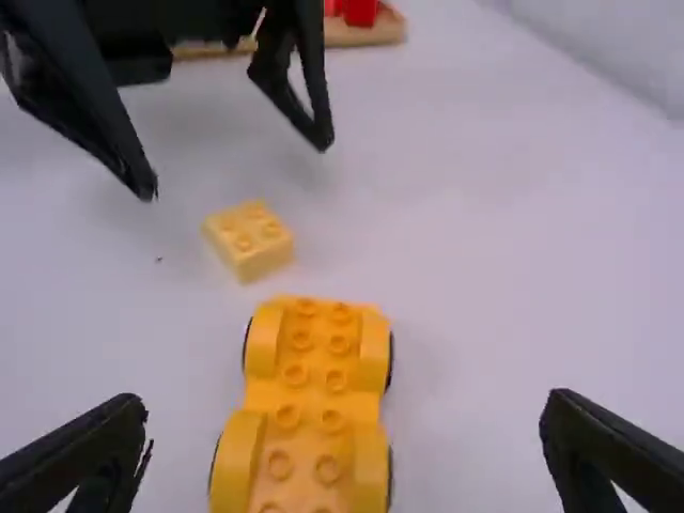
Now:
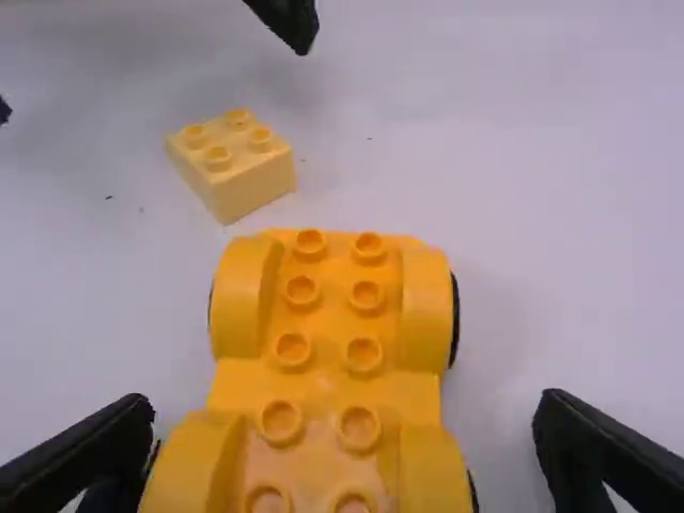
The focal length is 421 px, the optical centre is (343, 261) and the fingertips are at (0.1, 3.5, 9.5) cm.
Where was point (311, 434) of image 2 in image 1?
[304, 425]
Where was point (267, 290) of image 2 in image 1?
[281, 337]
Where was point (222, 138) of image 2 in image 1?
[245, 225]
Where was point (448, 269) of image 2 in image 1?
[388, 330]
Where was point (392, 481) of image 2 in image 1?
[348, 452]
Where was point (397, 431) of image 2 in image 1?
[352, 425]
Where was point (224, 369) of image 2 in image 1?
[254, 385]
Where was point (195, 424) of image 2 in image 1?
[242, 416]
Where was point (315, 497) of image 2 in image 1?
[306, 459]
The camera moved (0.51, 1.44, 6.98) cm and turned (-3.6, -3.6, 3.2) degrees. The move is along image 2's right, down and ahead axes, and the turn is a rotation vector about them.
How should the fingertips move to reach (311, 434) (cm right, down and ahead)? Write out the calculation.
Same point in image 1: (304, 425)
Lens distortion: small
Corrected for the turn = (304, 425) rotated by (3.6, 3.6, -3.2) degrees = (339, 396)
Shift in y = 396 - 434 = -38 px
Pixels from centre = 396 - 261 = 135 px
Depth = (focal length * move down - pixels from centre * move ahead) / shift = (421 * 1.44 - 135 * 6.98) / (-38) = (606.24 - 942.3) / (-38) = -336.06 / (-38) = 8.8 cm
Right of the camera = (x - centre x) * depth / focal length = (311 - 343) * 8.8 / 421 = -0.7 cm
Down from the camera = (y - centre y) * depth / focal length = (434 - 261) * 8.8 / 421 = 3.6 cm
Offset = (right, down, depth) - fingertips = (-0.7, 3.6, 8.8) - (0.1, 3.5, 9.5) = (-0.8, 0.1, -0.7) cm
If I closed now, would that point be between the fingertips? yes
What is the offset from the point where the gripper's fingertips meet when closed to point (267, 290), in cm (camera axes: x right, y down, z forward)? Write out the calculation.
Same point in image 1: (281, 337)
Lens distortion: small
Corrected for the turn = (281, 337) rotated by (3.6, 3.6, -3.2) degrees = (312, 312)
Shift in x = 312 - 267 = 45 px
Pixels from centre = 312 - 343 = -31 px
Depth = (focal length * move right - pixels from centre * move ahead) / shift = (421 * 0.51 - (-31) * 6.98) / 45 = (214.71 - (-216.38)) / 45 = 431.09 / 45 = 9.6 cm
Right of the camera = (x - centre x) * depth / focal length = (267 - 343) * 9.6 / 421 = -1.7 cm
Down from the camera = (y - centre y) * depth / focal length = (290 - 261) * 9.6 / 421 = 0.7 cm
Offset = (right, down, depth) - fingertips = (-1.7, 0.7, 9.6) - (0.1, 3.5, 9.5) = (-1.8, -2.8, 0.1) cm
If I closed now, would that point be between the fingertips? no
